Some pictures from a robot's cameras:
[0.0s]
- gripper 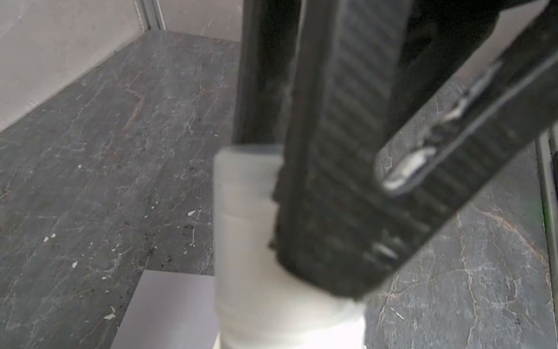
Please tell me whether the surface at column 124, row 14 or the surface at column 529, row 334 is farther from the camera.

the surface at column 124, row 14

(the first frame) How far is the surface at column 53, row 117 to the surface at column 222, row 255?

612 mm

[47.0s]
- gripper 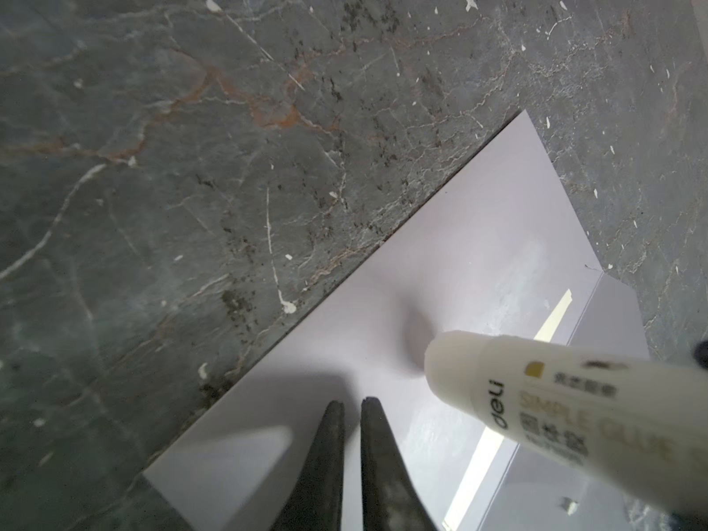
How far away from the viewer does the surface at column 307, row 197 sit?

102 mm

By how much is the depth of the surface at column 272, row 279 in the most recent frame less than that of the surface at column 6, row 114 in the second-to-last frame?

480 mm

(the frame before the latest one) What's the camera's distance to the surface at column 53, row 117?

569 mm

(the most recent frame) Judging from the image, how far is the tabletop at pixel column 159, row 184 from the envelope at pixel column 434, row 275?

101 mm

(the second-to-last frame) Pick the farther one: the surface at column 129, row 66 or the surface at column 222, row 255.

the surface at column 129, row 66

